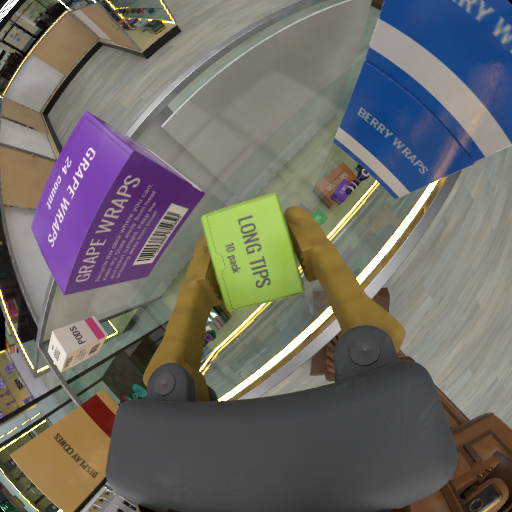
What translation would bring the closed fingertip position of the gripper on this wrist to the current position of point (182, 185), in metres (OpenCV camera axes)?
(-0.084, -0.071, 0.093)

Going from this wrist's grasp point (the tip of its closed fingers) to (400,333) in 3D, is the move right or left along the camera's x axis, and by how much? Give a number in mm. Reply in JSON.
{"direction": "right", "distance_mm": 44}

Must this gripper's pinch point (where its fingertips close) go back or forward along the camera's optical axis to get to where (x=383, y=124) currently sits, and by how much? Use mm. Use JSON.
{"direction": "forward", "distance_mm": 21}

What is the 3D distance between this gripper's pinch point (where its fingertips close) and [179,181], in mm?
138

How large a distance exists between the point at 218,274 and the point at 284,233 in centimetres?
3.7

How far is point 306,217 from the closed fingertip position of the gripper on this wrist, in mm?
36

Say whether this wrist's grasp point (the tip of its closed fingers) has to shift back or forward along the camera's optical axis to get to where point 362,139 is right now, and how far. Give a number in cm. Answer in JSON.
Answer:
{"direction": "forward", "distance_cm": 7.0}

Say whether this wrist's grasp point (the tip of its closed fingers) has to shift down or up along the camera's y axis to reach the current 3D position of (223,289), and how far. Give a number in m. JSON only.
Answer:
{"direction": "down", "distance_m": 0.026}

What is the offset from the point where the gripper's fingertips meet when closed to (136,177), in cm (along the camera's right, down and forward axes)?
(-10.2, -5.8, 2.3)

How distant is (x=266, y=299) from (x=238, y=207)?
0.05 meters

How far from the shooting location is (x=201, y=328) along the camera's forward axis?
9.5cm

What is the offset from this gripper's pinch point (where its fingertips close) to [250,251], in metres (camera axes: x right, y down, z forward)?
(-0.002, 0.008, -0.035)

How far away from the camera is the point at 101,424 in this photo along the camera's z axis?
274mm

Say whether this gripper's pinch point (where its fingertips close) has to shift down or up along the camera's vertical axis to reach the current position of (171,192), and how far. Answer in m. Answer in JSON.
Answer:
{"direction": "up", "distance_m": 0.061}

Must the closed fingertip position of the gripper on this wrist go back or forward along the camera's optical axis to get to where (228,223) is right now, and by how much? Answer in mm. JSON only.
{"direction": "back", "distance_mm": 34}

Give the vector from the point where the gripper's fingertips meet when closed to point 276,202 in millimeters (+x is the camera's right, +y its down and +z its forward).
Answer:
(10, -15, -37)

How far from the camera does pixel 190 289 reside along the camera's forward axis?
0.332ft

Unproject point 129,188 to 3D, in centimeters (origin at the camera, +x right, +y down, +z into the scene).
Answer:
(-11.0, -5.9, 16.0)

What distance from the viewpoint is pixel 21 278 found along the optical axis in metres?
0.52

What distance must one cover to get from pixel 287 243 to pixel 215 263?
36mm
